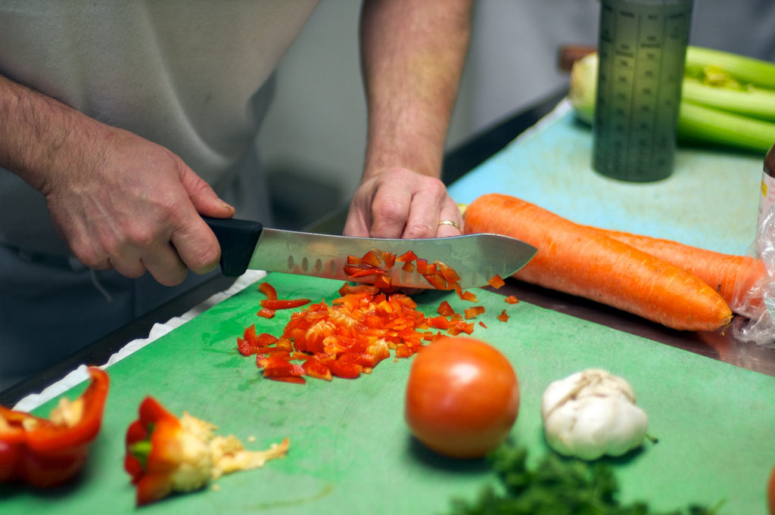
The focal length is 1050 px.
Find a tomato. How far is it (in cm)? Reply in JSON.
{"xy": [460, 397], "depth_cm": 58.6}
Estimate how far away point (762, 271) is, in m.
0.728
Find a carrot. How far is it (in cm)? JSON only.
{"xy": [599, 265], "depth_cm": 75.8}
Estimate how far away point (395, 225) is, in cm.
75.8
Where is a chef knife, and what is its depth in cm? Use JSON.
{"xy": [337, 249], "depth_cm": 75.0}
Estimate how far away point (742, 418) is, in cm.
64.9
